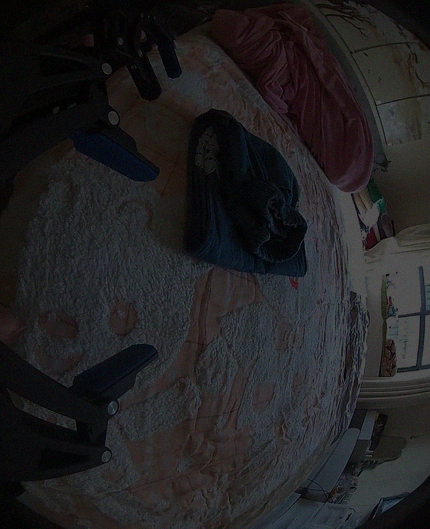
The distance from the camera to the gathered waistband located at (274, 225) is 22 centimeters.
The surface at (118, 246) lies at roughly 14 centimeters from the camera.
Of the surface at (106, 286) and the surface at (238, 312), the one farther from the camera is the surface at (238, 312).
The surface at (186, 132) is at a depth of 20 centimeters.
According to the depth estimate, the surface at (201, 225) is 18 centimeters from the camera.
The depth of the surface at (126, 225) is 14 centimeters.
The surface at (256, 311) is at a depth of 24 centimeters.
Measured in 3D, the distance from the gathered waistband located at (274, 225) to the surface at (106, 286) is 18 centimeters.
